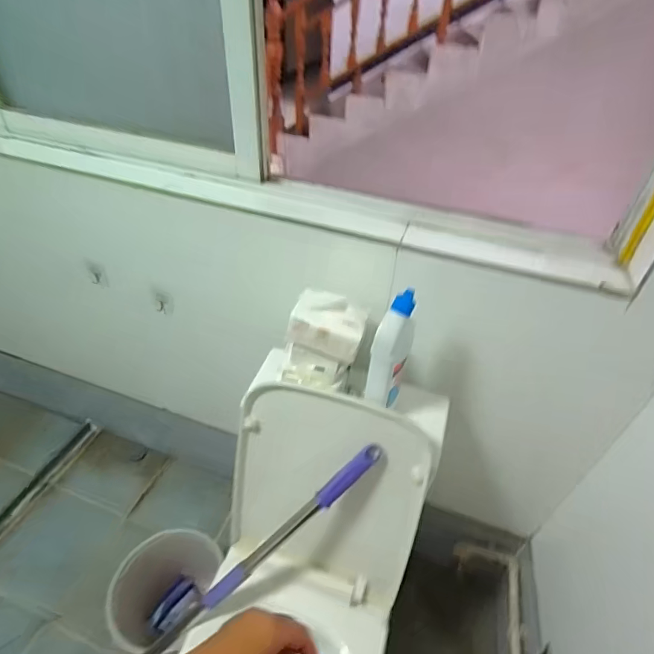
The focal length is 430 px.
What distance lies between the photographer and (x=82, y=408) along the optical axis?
5.334 ft

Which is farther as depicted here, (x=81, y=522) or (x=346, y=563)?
(x=81, y=522)

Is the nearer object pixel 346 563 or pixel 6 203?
pixel 346 563

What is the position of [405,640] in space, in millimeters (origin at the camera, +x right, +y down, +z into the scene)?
(210, 837, 1149)

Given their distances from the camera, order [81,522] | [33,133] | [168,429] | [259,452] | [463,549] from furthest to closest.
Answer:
[168,429] → [81,522] → [463,549] → [33,133] → [259,452]

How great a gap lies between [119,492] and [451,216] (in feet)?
4.358

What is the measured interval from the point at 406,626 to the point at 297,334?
0.958m

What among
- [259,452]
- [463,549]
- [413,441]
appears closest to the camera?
[413,441]

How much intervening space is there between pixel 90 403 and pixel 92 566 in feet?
1.895

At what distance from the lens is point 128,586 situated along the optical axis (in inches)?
39.88

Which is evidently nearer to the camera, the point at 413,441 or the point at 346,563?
the point at 413,441

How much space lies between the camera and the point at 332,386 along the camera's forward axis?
74.2cm

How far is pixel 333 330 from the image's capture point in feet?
2.209

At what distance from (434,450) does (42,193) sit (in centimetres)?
134.5

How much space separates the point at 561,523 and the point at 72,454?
153.9 centimetres

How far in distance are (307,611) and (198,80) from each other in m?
0.998

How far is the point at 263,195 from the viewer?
86.2cm

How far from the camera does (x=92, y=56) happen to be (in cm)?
77.8

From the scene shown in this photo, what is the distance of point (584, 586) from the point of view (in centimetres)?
84.2

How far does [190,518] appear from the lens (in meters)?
1.429

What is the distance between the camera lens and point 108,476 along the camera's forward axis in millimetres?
1435

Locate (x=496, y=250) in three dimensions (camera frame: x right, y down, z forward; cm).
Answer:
(27.3, -12.3, 69.4)

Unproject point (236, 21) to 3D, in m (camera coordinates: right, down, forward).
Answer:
(-0.139, -0.469, 0.660)
